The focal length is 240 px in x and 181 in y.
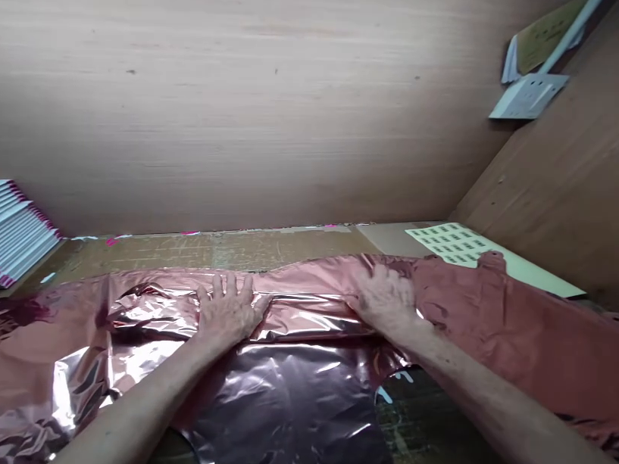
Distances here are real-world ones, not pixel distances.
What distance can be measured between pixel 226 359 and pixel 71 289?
336mm

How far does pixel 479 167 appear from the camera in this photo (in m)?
0.684

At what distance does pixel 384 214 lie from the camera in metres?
0.722

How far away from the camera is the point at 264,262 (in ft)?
1.629

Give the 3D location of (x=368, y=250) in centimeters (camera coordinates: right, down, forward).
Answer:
(13.3, 5.7, 58.0)

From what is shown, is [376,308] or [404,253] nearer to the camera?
[376,308]

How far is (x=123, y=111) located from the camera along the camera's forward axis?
0.388 m

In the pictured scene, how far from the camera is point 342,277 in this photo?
480 millimetres

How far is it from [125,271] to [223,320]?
0.882 ft

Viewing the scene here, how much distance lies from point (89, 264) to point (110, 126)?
354 mm

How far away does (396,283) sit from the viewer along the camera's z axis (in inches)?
13.81

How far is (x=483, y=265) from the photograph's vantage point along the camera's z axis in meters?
0.578

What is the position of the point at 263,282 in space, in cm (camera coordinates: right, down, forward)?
(-8.6, 12.8, 44.1)

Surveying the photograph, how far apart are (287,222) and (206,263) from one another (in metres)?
0.260

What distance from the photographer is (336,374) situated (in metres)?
0.304

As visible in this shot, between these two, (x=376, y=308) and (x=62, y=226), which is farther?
(x=62, y=226)

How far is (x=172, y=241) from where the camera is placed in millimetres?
522

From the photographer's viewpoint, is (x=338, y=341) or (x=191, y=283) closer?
(x=338, y=341)

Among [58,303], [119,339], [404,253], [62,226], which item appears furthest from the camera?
[404,253]

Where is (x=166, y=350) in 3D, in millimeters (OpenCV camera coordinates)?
(-197, 218, 292)

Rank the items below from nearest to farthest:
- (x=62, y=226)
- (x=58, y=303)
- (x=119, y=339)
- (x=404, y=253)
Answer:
(x=119, y=339) → (x=58, y=303) → (x=62, y=226) → (x=404, y=253)

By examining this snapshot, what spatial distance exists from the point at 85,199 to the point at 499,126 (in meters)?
0.909

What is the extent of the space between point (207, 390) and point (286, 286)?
23.3cm
